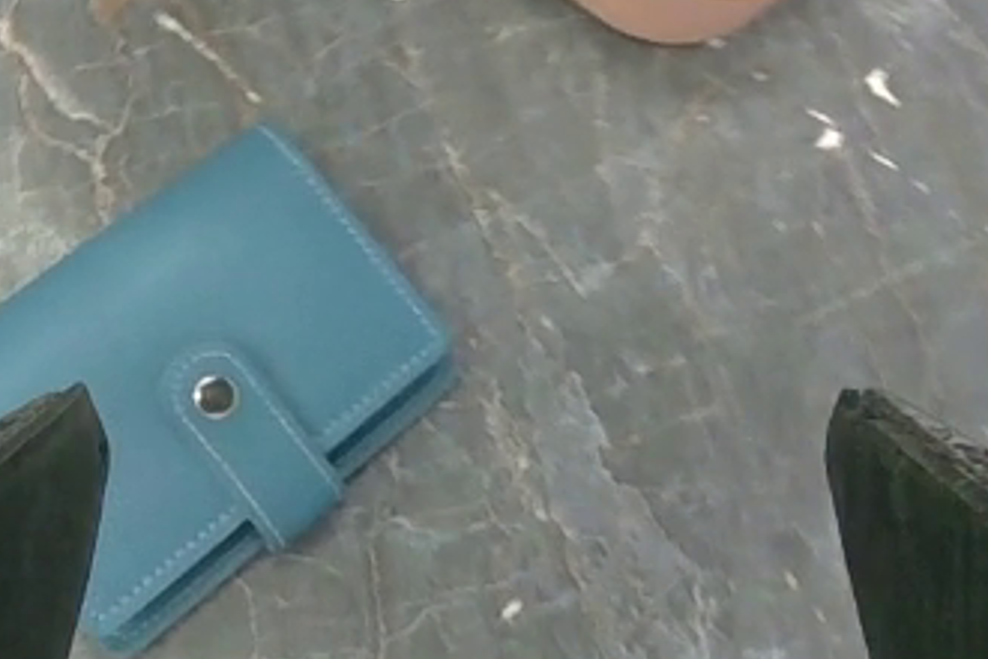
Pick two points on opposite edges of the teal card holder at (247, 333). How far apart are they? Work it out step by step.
Real size ~ 8.1 cm
Opposite edges: (86, 244), (299, 537)
Apparent size = sqrt((299 - 86)**2 + (537 - 244)**2) = 362 px
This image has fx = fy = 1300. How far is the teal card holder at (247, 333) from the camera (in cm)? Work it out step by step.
Depth = focal length * real size / apparent size = 1300 * 8.1 / 362 = 29.1 cm
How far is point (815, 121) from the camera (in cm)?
36.7
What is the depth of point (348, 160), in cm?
33.0
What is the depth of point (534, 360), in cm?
33.0
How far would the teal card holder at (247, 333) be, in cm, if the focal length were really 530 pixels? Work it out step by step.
Depth = focal length * real size / apparent size = 530 * 8.1 / 362 = 11.9 cm
